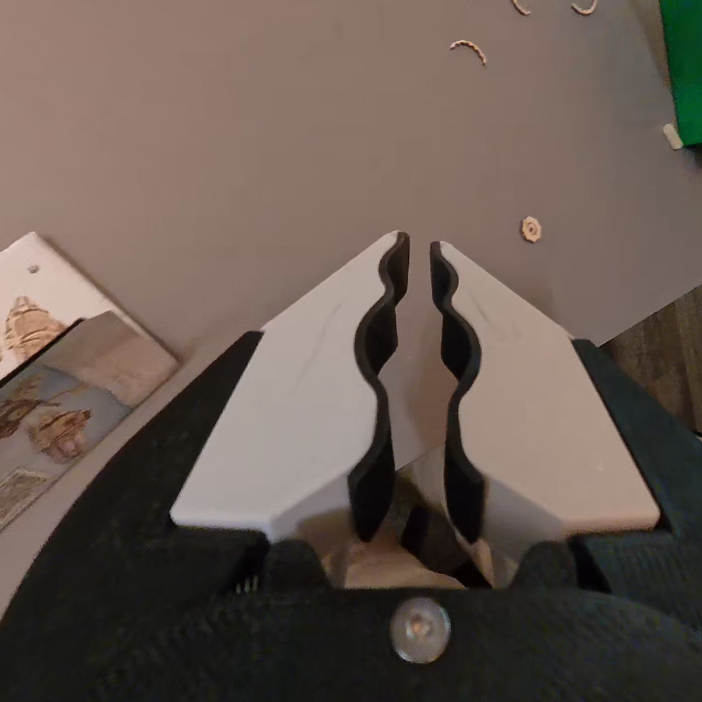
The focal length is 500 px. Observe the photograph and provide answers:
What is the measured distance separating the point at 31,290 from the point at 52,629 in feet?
0.713

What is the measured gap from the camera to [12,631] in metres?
0.064

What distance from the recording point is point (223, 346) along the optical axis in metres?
0.285

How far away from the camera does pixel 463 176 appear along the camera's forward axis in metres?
0.330

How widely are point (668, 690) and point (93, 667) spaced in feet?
0.185

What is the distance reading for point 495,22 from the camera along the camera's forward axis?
0.323 m

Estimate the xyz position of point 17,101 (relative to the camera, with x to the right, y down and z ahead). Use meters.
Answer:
(-0.143, -0.113, 0.234)

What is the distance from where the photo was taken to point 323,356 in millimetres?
93

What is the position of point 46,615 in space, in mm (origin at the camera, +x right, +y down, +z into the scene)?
(-32, 28, 65)

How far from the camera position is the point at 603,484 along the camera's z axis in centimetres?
6.7

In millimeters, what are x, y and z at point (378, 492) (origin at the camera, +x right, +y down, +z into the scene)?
(5, 19, 73)

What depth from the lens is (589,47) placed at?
361mm

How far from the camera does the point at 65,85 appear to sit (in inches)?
9.41

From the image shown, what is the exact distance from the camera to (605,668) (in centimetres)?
4.8

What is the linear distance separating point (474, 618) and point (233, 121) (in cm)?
27.3
